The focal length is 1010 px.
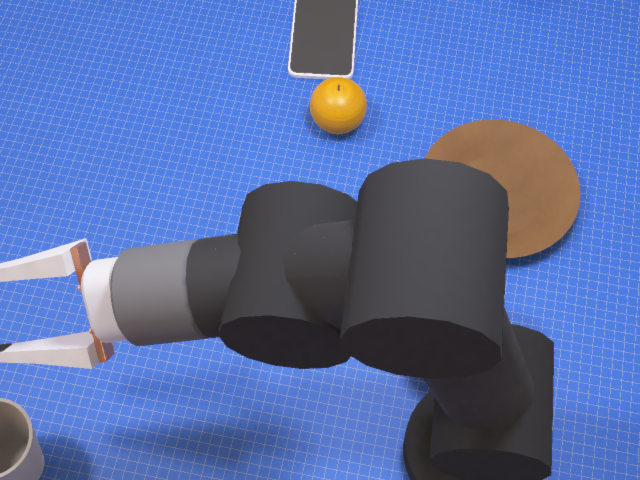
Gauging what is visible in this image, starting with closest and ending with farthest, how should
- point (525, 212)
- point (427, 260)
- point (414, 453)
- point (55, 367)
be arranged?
point (427, 260) < point (414, 453) < point (55, 367) < point (525, 212)

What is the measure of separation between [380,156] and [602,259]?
0.26 m

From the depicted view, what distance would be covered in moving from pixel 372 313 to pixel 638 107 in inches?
26.56

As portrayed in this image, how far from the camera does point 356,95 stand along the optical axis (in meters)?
1.07

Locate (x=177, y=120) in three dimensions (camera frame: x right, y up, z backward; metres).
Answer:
(-0.158, 0.132, -1.118)

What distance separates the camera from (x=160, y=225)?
1.06m

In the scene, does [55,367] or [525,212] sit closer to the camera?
[55,367]

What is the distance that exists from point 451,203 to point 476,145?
0.52 m

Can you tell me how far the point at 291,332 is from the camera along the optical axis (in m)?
0.68

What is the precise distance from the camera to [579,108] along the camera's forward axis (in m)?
1.13

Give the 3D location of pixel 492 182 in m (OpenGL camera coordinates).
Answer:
(0.104, 0.035, -0.610)

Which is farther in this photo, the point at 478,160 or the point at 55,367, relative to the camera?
the point at 478,160

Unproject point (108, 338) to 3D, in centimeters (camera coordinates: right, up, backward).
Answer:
(-15.8, -7.3, -75.3)

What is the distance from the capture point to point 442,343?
0.58m

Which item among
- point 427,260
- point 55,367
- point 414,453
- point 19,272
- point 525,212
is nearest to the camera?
point 427,260

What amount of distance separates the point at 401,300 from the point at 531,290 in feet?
1.61

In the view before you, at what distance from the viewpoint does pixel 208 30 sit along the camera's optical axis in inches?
46.30

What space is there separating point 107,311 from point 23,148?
424mm

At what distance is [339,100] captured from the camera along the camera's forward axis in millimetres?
1064

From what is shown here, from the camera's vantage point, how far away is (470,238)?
58.4 centimetres

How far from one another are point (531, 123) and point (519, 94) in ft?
0.13

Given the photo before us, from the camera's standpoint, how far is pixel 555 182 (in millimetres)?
1068

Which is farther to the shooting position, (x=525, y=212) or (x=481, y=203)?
(x=525, y=212)
